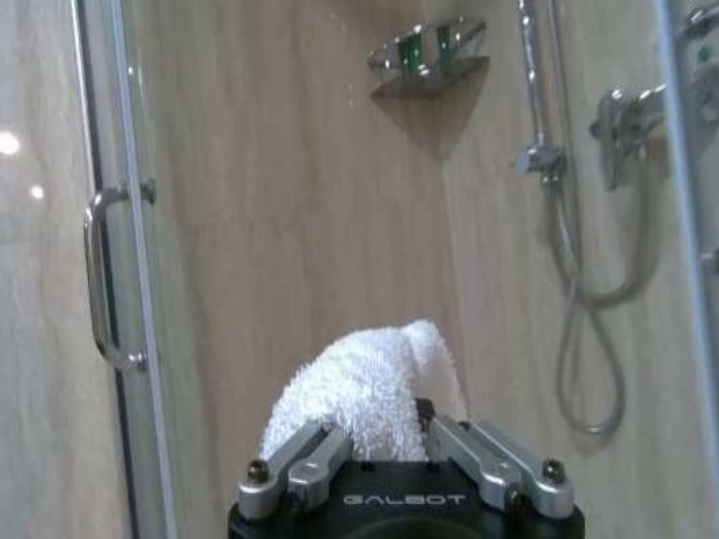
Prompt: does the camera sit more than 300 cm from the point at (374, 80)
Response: nope

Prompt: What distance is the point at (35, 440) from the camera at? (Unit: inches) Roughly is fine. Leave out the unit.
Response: 31

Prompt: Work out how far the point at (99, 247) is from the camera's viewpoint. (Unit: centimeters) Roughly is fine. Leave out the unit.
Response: 49

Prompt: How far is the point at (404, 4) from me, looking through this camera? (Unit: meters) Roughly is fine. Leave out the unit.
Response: 1.25

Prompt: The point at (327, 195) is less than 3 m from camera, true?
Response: yep

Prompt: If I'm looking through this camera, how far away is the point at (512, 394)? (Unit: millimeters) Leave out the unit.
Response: 1075

